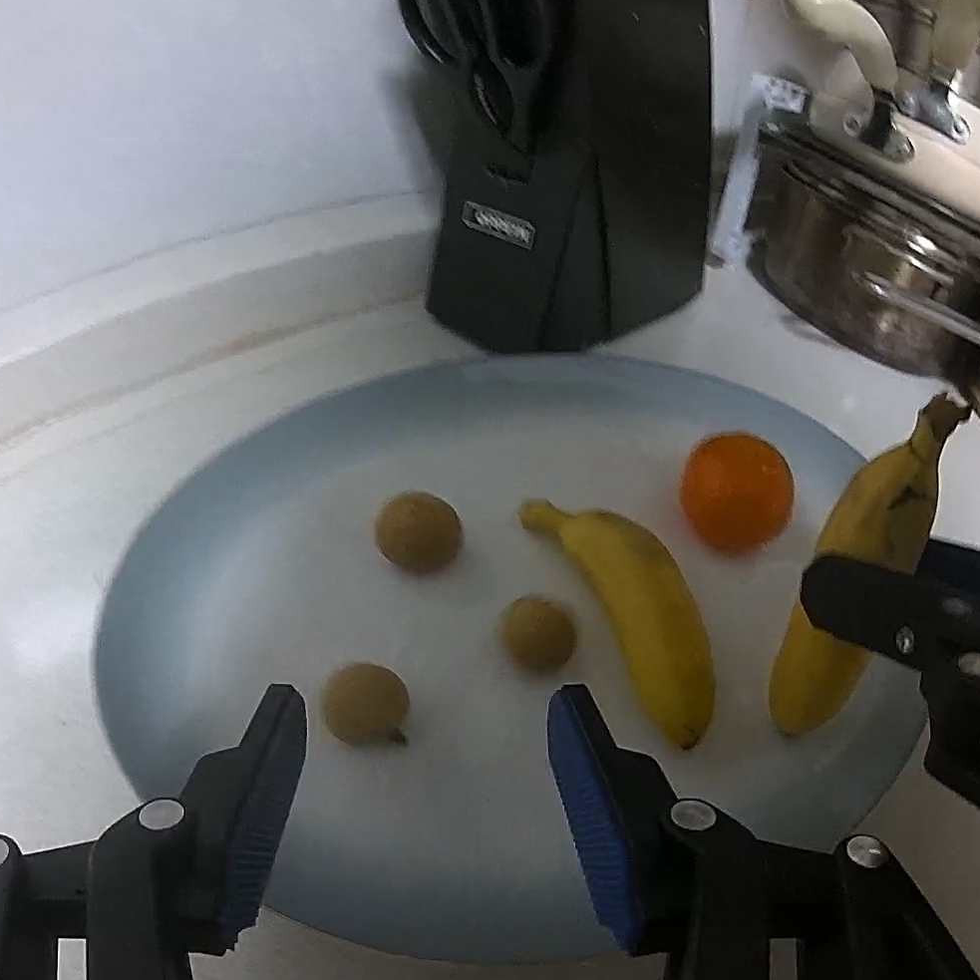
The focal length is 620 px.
**Question:** Scanned at equal distance, which of the small brown fruit seen at (367, 702) or the orange seen at (736, 492) would fill fewer pixels of a time-of-flight sensor's image?
**Answer:** the small brown fruit

**Question:** When resizing the outline of the orange seen at (736, 492) to match the small brown fruit seen at (367, 702), would a scale factor above 1 be an error?
**Answer:** yes

**Question:** If someone looked at this image through the back of the sheet, on which side of the small brown fruit seen at (367, 702) would they see the orange seen at (736, 492), right or left?
**Answer:** left

**Question:** To keep the small brown fruit seen at (367, 702) from colliding with the orange seen at (736, 492), which sideways direction in the image should it not be moved, left or right?
**Answer:** right

